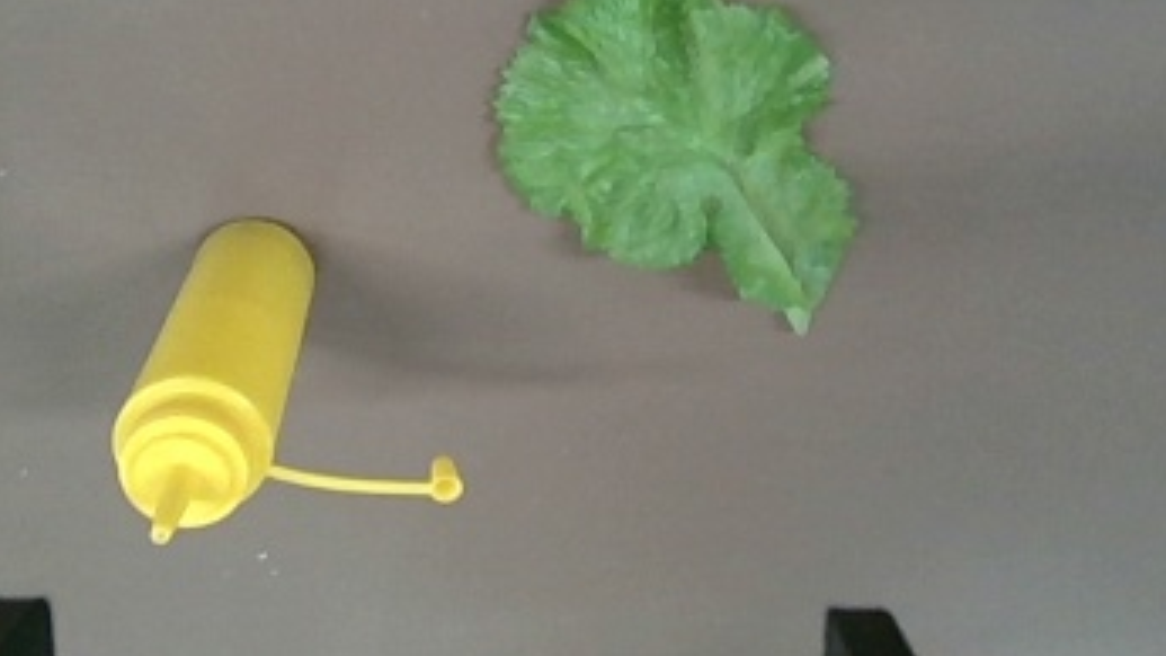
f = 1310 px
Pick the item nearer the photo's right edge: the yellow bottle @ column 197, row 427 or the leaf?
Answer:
the leaf
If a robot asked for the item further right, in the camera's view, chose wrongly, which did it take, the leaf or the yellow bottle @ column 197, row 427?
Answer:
the yellow bottle
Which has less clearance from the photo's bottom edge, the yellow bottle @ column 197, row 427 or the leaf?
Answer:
the yellow bottle
